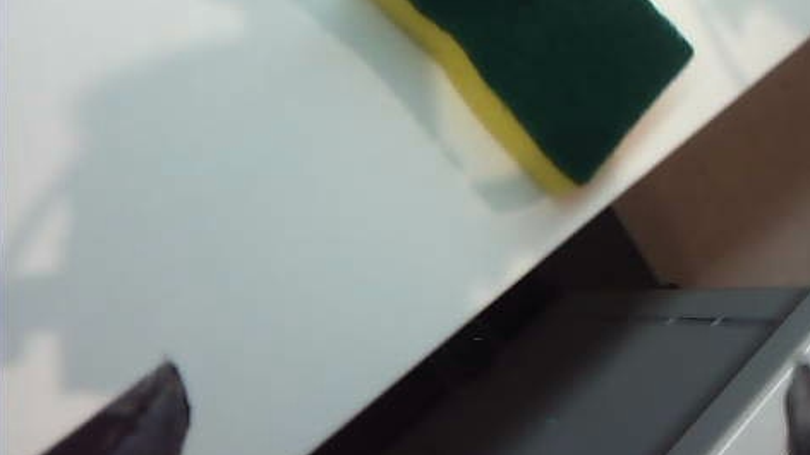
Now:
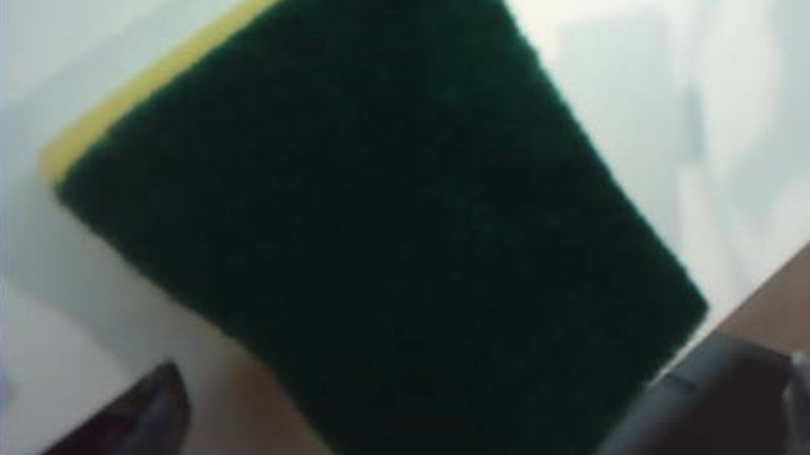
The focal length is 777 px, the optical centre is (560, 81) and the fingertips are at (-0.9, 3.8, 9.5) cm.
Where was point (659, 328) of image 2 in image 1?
[667, 60]
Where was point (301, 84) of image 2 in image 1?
out of view
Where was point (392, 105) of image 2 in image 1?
out of view
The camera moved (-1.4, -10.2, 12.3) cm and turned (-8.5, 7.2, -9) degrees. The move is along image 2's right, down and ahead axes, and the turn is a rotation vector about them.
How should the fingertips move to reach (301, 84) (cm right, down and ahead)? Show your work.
In image 1: out of view, so can't triangulate
Estimated depth ≈ 11.9 cm
Right of the camera = (x − centre x) × depth / focal length = (301 − 560) × 11.9 / 777 = -4.0 cm
Down from the camera = (y − centre y) × depth / focal length = (84 − 81) × 11.9 / 777 = 0.0 cm
From the fingertips = (right, down, depth) − fingertips = (-4.0, 0.0, 11.9) − (-0.9, 3.8, 9.5) = (-3.1, -3.8, 2.4) cm
Between the fingers? no
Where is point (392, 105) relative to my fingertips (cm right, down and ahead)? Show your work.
In image 1: out of view, so can't triangulate
Estimated depth ≈ 12.7 cm
Right of the camera = (x − centre x) × depth / focal length = (392 − 560) × 12.7 / 777 = -2.7 cm
Down from the camera = (y − centre y) × depth / focal length = (105 − 81) × 12.7 / 777 = 0.4 cm
From the fingertips = (right, down, depth) − fingertips = (-2.7, 0.4, 12.7) − (-0.9, 3.8, 9.5) = (-1.8, -3.4, 3.2) cm
Between the fingers? no
